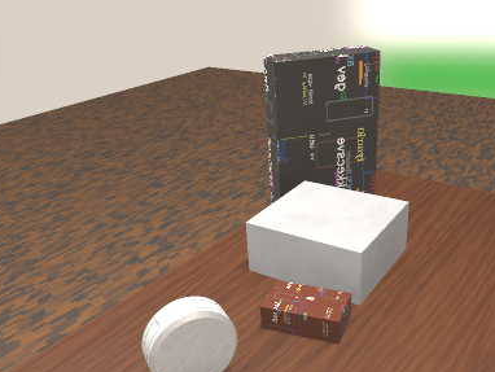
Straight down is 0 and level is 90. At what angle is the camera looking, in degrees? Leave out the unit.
67
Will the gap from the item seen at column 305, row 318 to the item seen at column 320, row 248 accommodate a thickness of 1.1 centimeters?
yes
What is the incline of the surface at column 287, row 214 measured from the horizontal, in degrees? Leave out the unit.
0
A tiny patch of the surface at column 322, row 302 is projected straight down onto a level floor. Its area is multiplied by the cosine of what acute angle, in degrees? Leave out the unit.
0
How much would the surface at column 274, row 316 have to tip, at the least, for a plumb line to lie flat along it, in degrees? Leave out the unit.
1
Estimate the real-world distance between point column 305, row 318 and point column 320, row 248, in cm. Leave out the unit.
9.0
